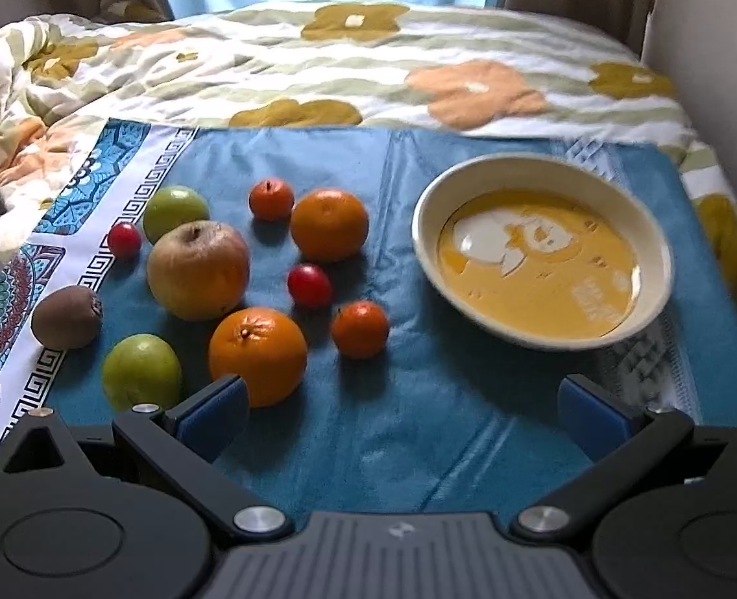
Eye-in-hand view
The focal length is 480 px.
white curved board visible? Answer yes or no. no
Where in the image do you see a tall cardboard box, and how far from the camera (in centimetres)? no tall cardboard box in this image
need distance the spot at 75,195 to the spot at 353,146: roughly 30.3 centimetres
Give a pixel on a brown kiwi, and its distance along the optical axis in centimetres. 67,317, 30.6 centimetres
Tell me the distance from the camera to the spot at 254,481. roughly 26.1 centimetres
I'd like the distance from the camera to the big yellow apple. roughly 30.0 centimetres
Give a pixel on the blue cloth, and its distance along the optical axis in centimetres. 407,450, 27.1 centimetres
